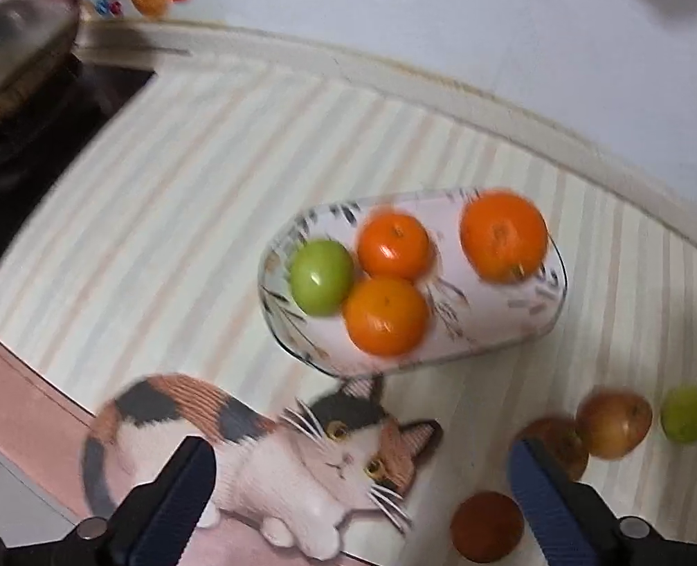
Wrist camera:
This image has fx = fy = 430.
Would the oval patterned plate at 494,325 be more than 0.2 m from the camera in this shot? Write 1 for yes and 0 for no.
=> 1
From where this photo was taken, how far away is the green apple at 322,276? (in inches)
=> 12.5 in.
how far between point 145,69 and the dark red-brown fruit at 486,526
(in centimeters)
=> 68.3 cm.
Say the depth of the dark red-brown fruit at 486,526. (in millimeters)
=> 248 mm.
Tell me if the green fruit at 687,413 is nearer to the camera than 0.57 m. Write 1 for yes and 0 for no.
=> 1
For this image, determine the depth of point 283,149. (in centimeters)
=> 44.9 cm.
